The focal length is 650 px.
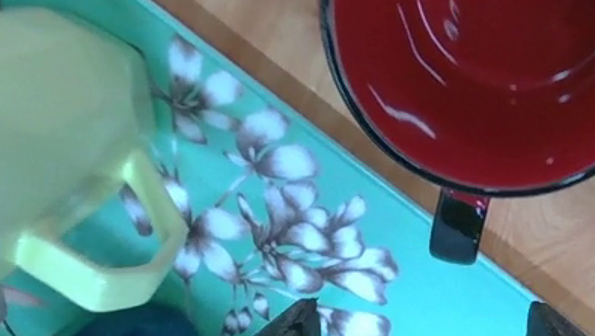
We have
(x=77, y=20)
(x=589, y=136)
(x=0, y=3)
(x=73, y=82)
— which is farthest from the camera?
(x=0, y=3)

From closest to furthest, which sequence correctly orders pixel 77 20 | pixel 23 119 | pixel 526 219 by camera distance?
pixel 23 119
pixel 526 219
pixel 77 20

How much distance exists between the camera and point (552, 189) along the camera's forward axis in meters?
0.16

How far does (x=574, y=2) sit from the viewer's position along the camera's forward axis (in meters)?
0.21

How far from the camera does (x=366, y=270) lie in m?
0.29

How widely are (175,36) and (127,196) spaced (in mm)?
79

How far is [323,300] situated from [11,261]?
0.14 m

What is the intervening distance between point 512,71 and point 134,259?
0.20 m

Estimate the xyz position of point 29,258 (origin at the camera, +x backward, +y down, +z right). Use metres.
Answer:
(-0.201, 0.027, -0.075)

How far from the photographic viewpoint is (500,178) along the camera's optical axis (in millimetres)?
164

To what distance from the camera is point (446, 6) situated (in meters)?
0.23

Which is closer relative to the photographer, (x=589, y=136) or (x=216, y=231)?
(x=589, y=136)

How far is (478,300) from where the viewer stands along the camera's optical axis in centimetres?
27.3

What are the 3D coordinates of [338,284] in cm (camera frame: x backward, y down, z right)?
(-29.3, 5.2, 1.9)

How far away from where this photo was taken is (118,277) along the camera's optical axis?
7.82 inches

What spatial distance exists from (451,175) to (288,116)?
0.11m

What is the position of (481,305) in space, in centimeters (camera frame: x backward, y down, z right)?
(-27.3, 6.0, 8.0)

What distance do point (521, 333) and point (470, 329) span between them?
0.076 feet

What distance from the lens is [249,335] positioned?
322mm

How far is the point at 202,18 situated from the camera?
272 mm

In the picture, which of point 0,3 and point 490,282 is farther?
point 0,3

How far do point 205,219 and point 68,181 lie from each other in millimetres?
91

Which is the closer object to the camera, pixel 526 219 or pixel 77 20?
pixel 526 219
